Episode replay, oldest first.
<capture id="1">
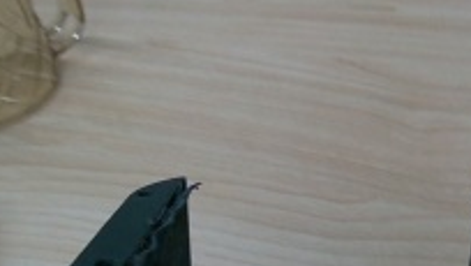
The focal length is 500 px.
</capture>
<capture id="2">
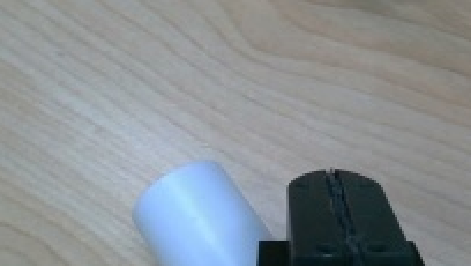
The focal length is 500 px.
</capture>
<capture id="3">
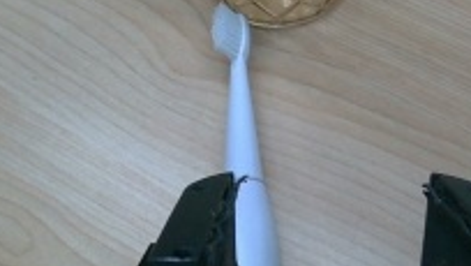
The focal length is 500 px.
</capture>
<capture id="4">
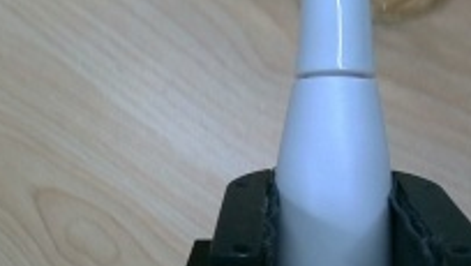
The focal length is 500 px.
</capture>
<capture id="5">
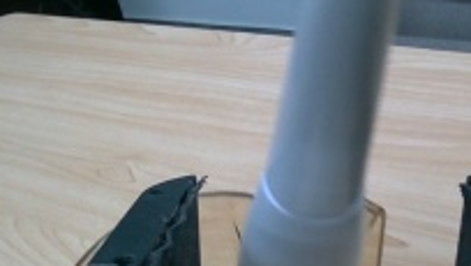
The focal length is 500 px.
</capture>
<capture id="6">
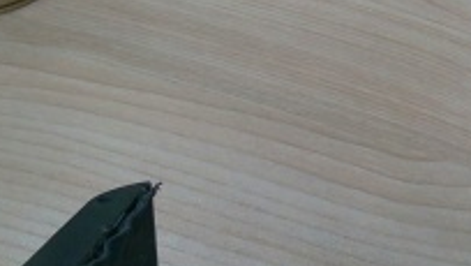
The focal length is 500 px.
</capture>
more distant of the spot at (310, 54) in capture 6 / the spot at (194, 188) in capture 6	the spot at (310, 54) in capture 6
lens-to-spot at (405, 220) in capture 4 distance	3.3 inches
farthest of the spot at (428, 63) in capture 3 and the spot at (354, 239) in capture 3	the spot at (428, 63) in capture 3
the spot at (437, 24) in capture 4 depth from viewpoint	7.7 inches
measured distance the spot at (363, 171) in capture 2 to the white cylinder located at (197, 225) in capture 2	1.9 inches
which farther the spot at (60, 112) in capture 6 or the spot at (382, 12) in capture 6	the spot at (382, 12) in capture 6
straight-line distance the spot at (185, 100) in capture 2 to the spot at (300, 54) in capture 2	1.5 inches
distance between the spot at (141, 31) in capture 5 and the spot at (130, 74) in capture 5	3.0 inches
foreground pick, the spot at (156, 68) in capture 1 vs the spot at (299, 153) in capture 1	the spot at (299, 153) in capture 1
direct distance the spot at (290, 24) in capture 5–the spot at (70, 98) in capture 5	44.7 inches
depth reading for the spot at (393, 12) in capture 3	9.1 inches
